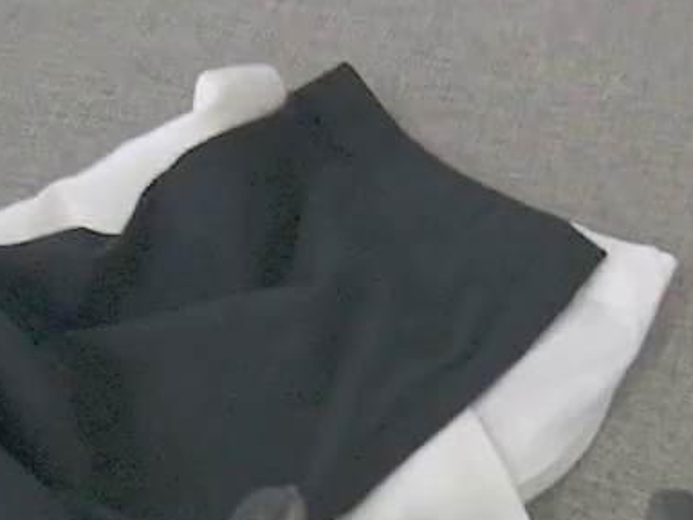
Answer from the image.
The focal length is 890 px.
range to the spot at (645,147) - 24.9cm.
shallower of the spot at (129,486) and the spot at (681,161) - The spot at (129,486).
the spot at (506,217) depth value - 22.4cm.
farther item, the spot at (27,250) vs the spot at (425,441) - The spot at (27,250).
